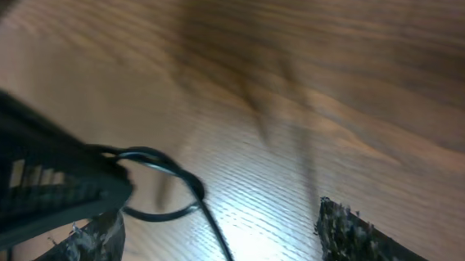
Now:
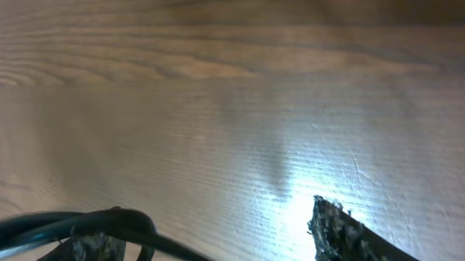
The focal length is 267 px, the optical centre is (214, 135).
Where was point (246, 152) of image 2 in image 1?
[225, 175]
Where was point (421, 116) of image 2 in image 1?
[377, 197]
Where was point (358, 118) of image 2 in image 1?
[329, 181]
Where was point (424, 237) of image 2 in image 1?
out of view
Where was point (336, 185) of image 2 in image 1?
[293, 230]
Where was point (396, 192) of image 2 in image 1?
hidden
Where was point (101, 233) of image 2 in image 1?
on the gripper
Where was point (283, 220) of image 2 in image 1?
[237, 246]
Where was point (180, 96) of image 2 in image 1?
[183, 105]
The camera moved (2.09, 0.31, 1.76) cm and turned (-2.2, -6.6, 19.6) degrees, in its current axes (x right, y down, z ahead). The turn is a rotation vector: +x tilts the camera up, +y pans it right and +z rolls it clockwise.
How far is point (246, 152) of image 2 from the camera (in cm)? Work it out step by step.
Same point in image 1: (225, 175)
Lens distortion: small
Without the rotation = (225, 175) rotated by (2.2, 6.6, -19.6) degrees = (267, 154)
Parallax in x = 267 - 246 = 21 px
Pixels from centre = 267 - 214 = 53 px
Depth = (focal length × move right - pixels from centre × move ahead) / parallax = (267 × 2.09 - 53 × 1.76) / 21 = (558.03 - 93.28) / 21 = 464.75 / 21 = 22.1 cm
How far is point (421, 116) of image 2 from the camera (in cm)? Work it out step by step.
Same point in image 1: (377, 197)
Lens distortion: small
Without the rotation = (377, 197) rotated by (2.2, 6.6, -19.6) degrees = (432, 123)
Parallax in x = 432 - 421 = 11 px
Pixels from centre = 432 - 214 = 218 px
Depth = (focal length × move right - pixels from centre × move ahead) / parallax = (267 × 2.09 - 218 × 1.76) / 11 = (558.03 - 383.68) / 11 = 174.35 / 11 = 15.8 cm
